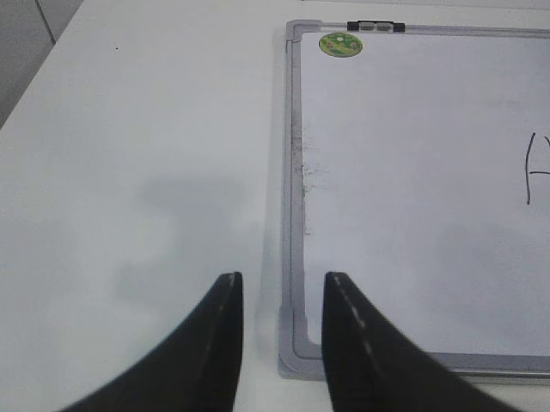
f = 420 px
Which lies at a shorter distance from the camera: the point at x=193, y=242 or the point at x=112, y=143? point at x=193, y=242
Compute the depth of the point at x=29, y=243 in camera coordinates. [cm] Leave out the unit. 36.3
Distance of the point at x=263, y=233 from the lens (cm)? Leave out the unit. 37.4
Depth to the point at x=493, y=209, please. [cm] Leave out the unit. 38.9
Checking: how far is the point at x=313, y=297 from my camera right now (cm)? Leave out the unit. 33.3
